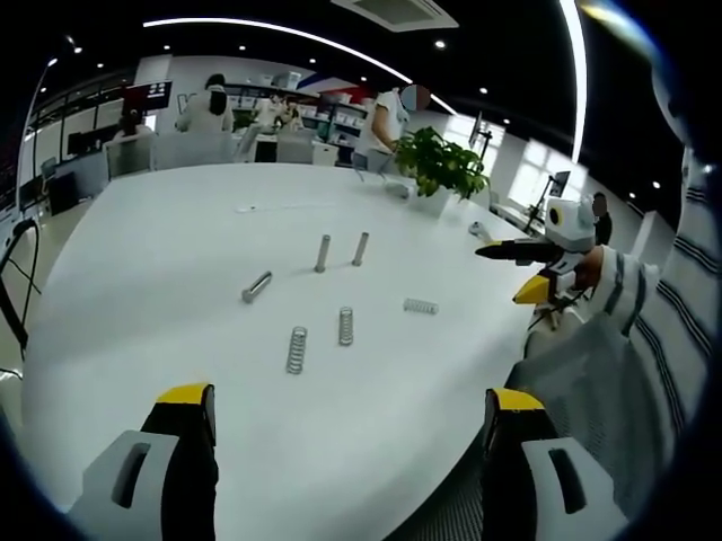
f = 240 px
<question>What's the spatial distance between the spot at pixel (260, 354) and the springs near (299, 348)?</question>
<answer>4.3 cm</answer>
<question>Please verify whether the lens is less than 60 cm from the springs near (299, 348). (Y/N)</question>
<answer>Y</answer>
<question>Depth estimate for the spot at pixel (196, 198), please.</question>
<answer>49.4 cm</answer>
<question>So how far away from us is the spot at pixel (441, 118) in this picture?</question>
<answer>500.7 cm</answer>
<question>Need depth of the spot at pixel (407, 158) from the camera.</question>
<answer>82.7 cm</answer>
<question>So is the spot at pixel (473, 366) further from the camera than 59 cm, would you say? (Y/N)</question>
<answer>N</answer>
